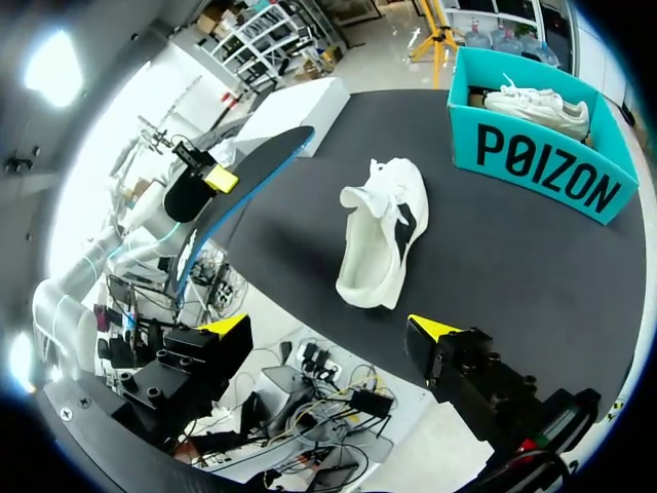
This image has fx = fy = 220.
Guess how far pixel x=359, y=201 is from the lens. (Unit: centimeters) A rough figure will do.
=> approximately 30 centimeters
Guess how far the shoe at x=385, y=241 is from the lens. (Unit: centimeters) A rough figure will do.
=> approximately 32 centimeters
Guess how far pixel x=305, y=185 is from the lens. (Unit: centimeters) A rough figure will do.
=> approximately 57 centimeters
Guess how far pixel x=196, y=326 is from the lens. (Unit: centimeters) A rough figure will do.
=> approximately 171 centimeters
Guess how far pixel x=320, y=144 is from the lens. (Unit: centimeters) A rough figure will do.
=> approximately 60 centimeters
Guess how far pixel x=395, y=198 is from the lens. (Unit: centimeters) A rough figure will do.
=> approximately 33 centimeters
